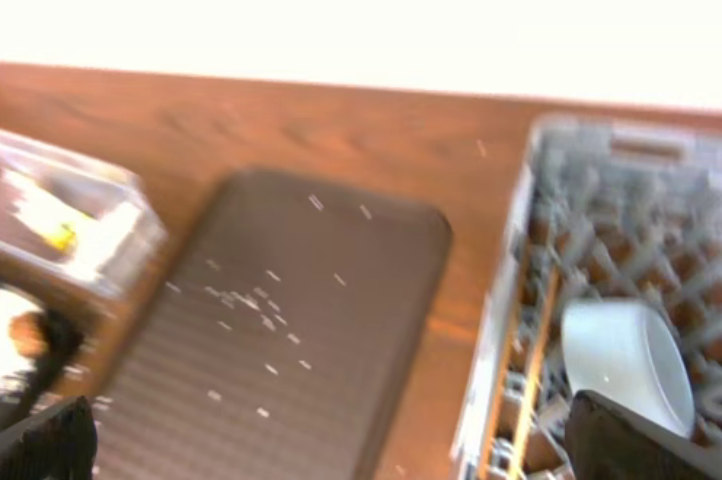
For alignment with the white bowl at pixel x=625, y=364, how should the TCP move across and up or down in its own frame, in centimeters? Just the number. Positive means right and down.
(19.9, 12.4)
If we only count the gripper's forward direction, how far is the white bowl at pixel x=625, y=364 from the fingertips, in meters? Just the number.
0.187
